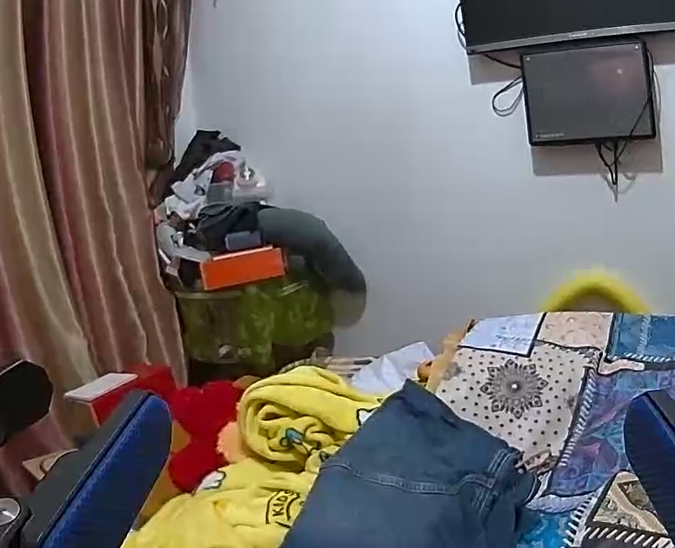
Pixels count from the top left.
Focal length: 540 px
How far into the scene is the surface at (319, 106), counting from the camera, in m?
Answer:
Looks like 1.97 m.
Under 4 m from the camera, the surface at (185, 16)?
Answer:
Yes
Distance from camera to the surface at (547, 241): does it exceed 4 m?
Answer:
No
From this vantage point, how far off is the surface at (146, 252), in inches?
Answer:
I'd estimate 77 in.
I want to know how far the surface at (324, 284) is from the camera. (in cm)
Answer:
Its depth is about 208 cm.
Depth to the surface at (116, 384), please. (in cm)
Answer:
124 cm or so.
